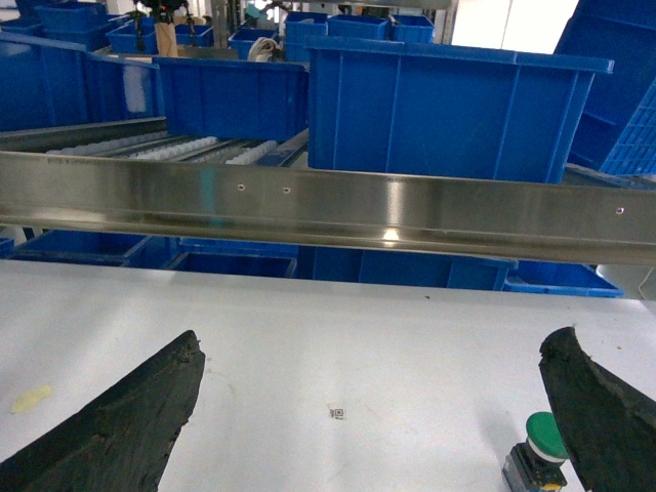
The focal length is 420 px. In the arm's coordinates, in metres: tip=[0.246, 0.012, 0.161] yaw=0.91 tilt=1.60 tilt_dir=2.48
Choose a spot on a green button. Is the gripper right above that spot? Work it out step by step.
Green button: at (545, 448)
Where the gripper would land: below the picture
Offset right in the picture ≈ 0.148 m
Offset up in the picture ≈ 0.121 m
Picture right, in the arm's axes = (cos(yaw), sin(yaw)) = (cos(0.91), sin(0.91)) = (0.614, 0.790)
Picture up, in the arm's axes = (-sin(yaw), cos(yaw)) = (-0.790, 0.614)
Move = offset right × picture right + offset up × picture up = 0.148 × (0.614, 0.790) + 0.121 × (-0.790, 0.614) = (-0.005, 0.191) m
Target = tip + move = (0.246, 0.012) + (-0.005, 0.191) = (0.241, 0.203) m
Distance to move = √((-0.005)² + 0.191²) = 0.191 m
Lined up (within 0.02 m)? 0.191 ≥ 0.02, so no
